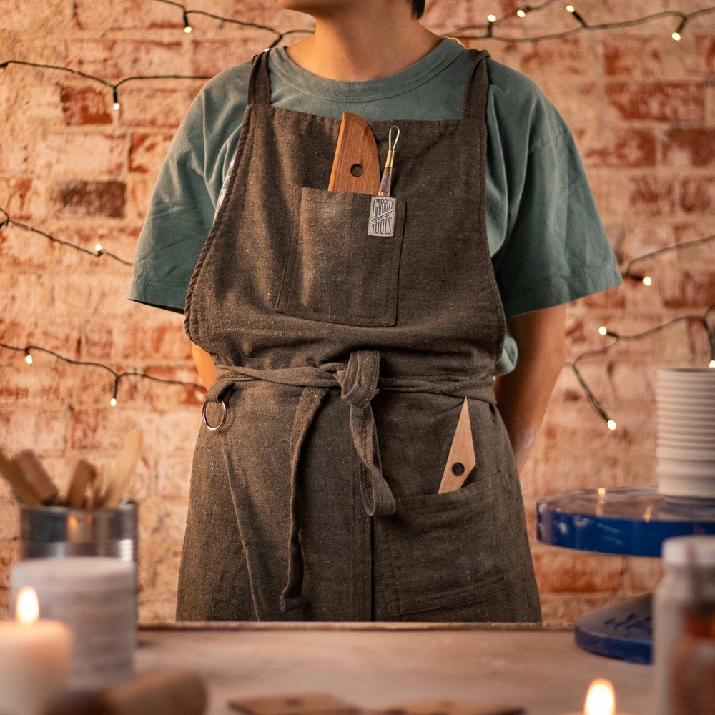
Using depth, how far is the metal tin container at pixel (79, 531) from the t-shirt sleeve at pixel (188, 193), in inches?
29.0 in.
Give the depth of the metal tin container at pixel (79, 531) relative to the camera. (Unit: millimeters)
1368 mm.
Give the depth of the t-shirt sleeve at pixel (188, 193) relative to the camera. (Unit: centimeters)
201.7 cm.
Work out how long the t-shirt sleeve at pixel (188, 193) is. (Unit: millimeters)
308 mm.
